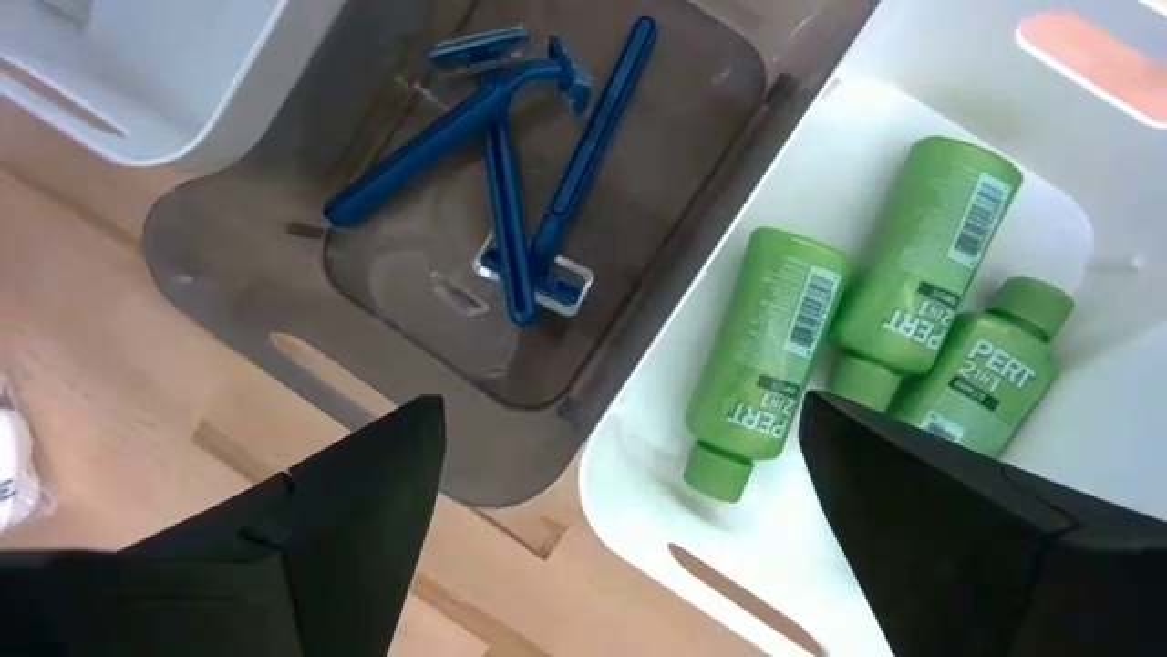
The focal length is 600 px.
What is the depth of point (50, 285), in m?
0.255
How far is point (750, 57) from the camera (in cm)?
23.0
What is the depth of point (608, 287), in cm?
23.7
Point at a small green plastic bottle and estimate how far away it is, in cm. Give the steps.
Location: (954, 190)
Edges: (871, 252), (963, 296)
Size in the image = sqrt((963 - 871)^2 + (296 - 252)^2) = 102 px
Real size: about 3.3 cm
Depth = focal length * real size / size in the image = 600 * 3.3 / 102 = 19.4 cm
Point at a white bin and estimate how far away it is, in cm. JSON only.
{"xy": [941, 72], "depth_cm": 20.6}
